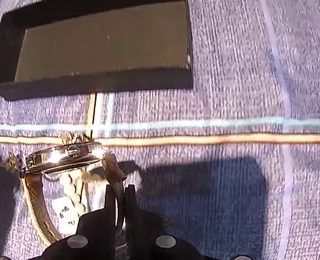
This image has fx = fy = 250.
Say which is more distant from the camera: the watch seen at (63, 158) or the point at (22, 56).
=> I think the point at (22, 56).
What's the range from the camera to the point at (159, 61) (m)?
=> I'd say 0.214 meters.
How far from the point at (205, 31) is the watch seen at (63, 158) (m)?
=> Estimated: 0.168 meters.
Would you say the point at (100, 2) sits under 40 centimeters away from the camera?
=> Yes.
